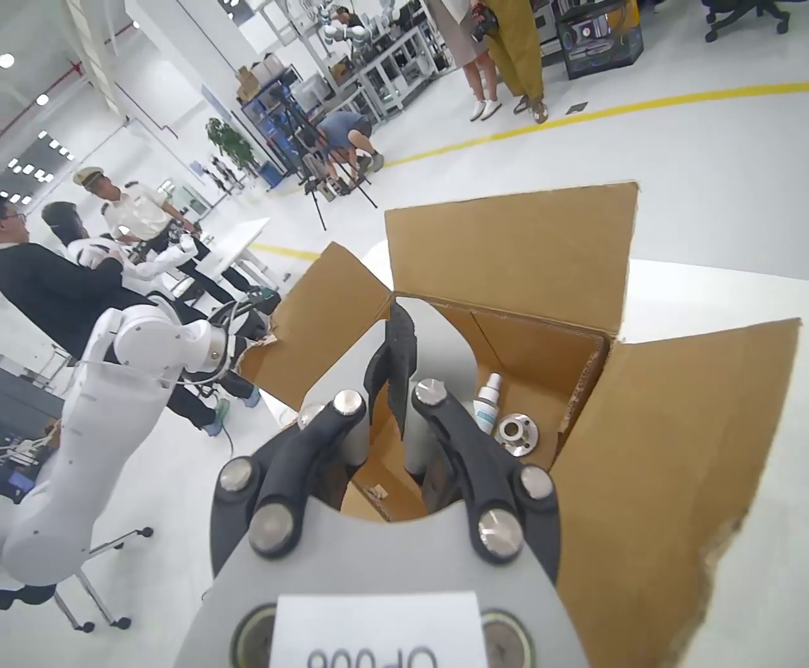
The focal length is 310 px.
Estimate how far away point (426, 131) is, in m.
3.336
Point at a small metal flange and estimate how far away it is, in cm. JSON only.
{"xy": [517, 435], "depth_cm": 38.0}
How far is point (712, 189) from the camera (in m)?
1.084
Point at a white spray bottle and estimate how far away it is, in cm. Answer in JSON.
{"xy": [488, 395], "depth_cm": 42.9}
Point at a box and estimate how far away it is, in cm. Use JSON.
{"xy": [505, 253], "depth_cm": 29.5}
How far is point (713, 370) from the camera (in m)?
0.167
